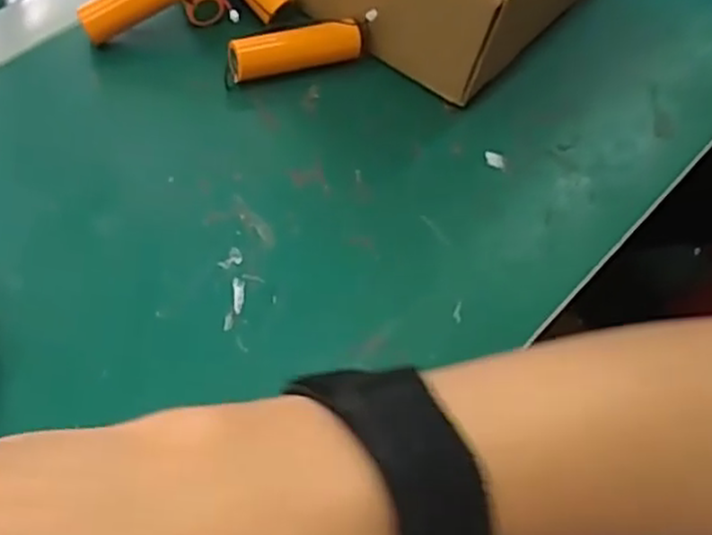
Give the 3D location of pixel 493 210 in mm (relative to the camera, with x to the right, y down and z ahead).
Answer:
(66, -28, 372)

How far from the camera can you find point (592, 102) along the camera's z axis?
1.419 feet

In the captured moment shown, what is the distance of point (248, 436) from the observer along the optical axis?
0.480ft

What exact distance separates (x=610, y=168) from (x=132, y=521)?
13.21 inches

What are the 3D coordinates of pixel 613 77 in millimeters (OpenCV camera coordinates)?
(147, -111, 449)

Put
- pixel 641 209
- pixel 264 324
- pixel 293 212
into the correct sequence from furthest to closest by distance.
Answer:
1. pixel 641 209
2. pixel 293 212
3. pixel 264 324

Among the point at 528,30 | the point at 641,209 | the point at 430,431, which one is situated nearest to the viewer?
the point at 430,431

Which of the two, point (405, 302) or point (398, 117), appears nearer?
point (405, 302)

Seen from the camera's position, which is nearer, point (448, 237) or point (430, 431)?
point (430, 431)

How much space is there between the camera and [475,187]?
0.38 m

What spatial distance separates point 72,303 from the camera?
304 mm

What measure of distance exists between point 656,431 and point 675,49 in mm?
354

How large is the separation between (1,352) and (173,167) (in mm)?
126

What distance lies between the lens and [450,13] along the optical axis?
370 millimetres

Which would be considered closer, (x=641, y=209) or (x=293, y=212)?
(x=293, y=212)

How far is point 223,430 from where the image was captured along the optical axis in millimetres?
147

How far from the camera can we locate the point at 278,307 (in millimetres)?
320

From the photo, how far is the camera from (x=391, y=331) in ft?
1.06

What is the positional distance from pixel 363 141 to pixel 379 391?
243mm

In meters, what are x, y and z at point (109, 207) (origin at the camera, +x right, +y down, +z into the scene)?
(-0.121, -0.030, 0.338)

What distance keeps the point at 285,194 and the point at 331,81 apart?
3.44 inches

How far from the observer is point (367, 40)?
0.41 m

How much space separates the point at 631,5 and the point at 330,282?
29.9 cm
